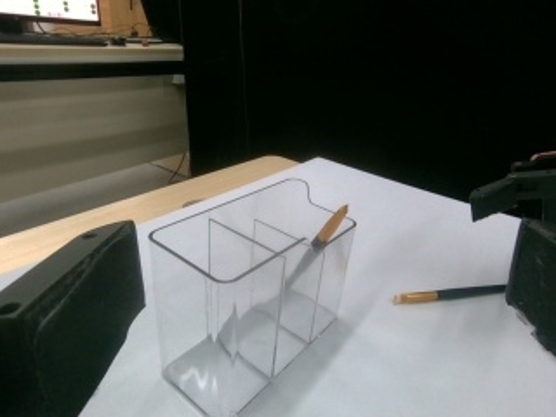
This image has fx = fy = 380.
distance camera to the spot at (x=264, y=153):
1599mm
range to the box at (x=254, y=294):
186mm
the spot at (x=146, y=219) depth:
458mm
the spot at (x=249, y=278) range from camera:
177mm
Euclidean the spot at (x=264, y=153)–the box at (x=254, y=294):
1440mm
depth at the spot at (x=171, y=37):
2017mm
